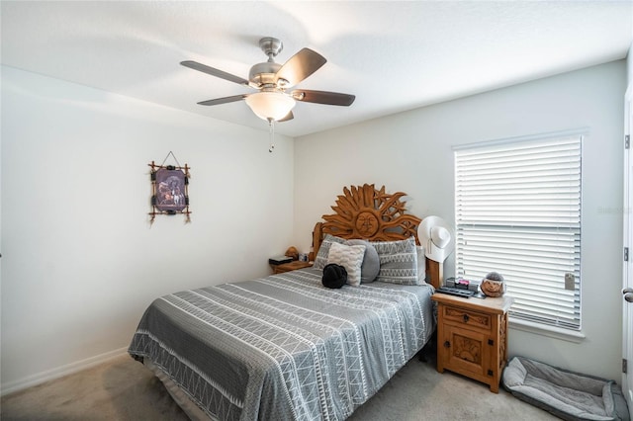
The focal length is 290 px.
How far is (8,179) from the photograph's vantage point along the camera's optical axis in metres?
2.21

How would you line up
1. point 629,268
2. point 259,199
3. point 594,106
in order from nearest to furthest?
point 629,268 < point 594,106 < point 259,199

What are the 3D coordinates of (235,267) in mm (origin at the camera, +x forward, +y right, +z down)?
(3682, -1040, 734)

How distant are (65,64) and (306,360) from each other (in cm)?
273

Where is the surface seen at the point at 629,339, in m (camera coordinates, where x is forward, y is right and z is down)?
(1.83, 2.01, 0.83)

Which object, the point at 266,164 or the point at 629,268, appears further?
the point at 266,164

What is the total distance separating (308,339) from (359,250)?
4.35 ft

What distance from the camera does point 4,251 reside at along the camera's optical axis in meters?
2.20

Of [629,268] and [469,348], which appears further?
[469,348]

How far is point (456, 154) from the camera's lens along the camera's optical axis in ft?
9.36

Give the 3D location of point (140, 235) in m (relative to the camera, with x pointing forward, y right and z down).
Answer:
(2.89, -1.78, 0.26)

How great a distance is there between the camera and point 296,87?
2523 mm

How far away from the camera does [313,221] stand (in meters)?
4.16

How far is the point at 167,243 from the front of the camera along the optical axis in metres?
3.08

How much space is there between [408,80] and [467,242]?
162cm

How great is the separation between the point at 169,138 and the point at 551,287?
3.85m

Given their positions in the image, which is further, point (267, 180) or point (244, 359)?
point (267, 180)

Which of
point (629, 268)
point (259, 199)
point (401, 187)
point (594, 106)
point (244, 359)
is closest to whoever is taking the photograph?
point (244, 359)

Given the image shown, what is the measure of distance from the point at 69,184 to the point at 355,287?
2670 millimetres

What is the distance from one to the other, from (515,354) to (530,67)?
2375mm

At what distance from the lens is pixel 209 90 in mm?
2557

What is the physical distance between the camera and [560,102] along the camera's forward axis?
230 cm

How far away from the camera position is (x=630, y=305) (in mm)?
1774
